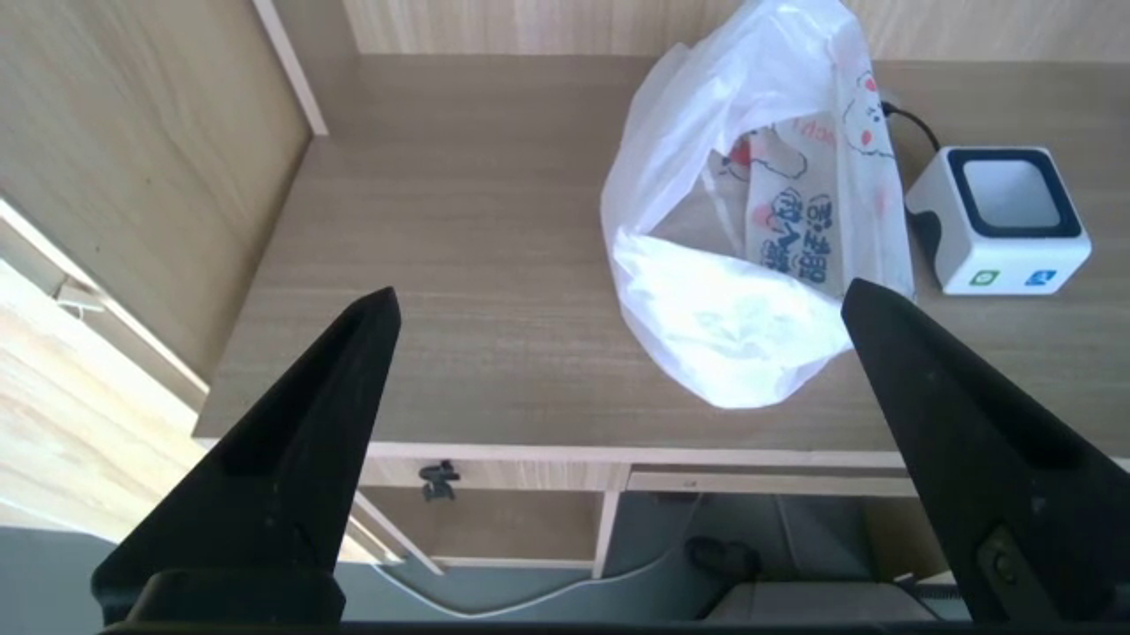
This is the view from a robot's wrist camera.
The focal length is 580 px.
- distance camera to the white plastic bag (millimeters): 528
